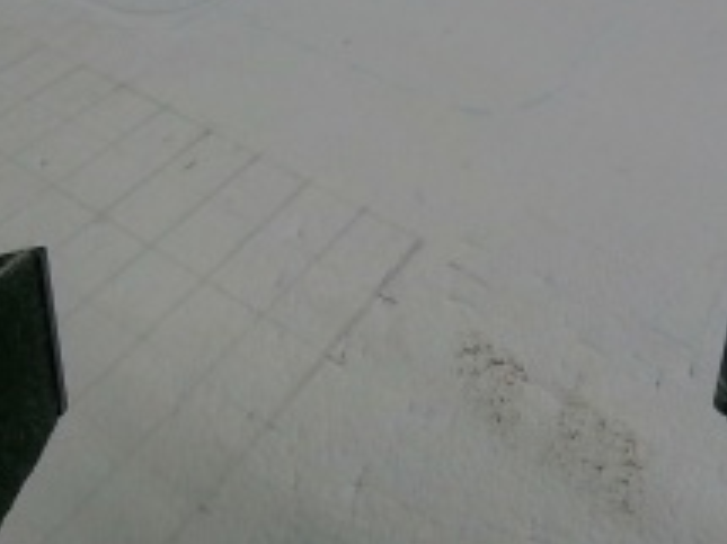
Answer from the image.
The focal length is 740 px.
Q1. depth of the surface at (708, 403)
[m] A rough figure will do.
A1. 0.18 meters

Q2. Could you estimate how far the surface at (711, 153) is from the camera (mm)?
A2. 248 millimeters

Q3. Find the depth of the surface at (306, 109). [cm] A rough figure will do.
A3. 24 centimeters

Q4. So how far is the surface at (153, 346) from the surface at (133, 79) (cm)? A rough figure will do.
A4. 11 centimeters

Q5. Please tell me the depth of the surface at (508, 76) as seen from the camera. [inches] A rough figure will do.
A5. 10 inches

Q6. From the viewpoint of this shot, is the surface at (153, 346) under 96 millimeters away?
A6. no

